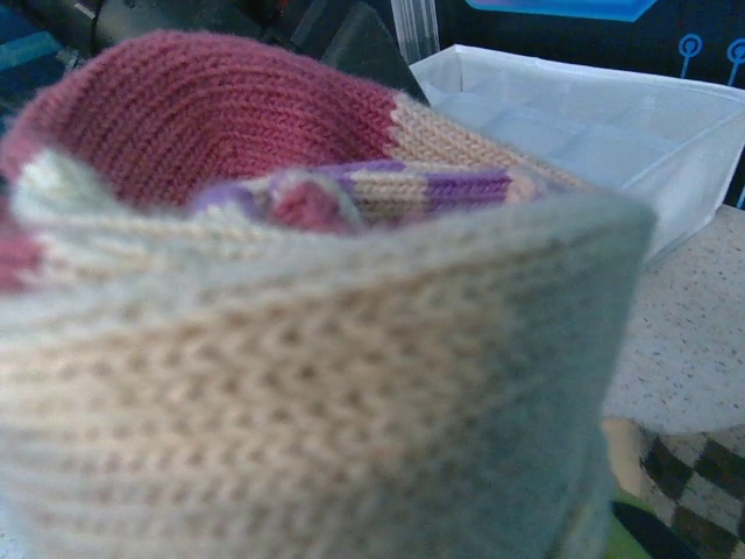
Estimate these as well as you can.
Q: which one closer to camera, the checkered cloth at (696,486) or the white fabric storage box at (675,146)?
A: The checkered cloth.
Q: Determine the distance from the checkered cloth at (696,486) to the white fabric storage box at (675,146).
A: 22.0 centimeters.
